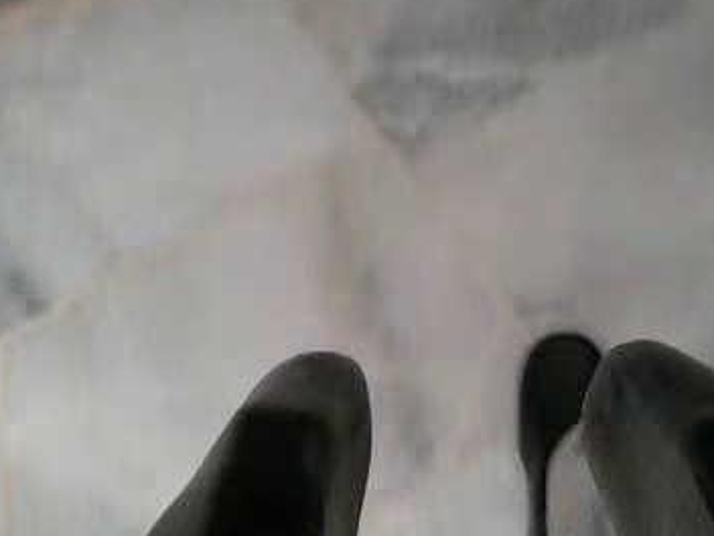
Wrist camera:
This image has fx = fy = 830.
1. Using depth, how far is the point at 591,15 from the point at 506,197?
around 15.8 centimetres
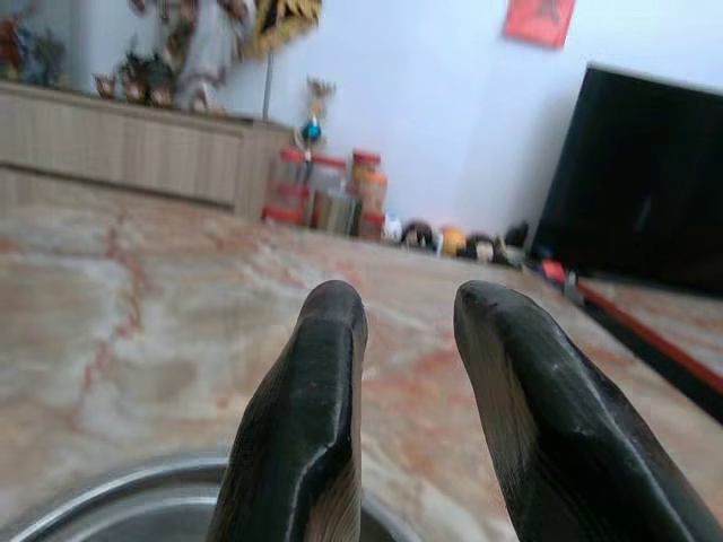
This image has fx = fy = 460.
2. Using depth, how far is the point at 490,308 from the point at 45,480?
around 26.5 centimetres
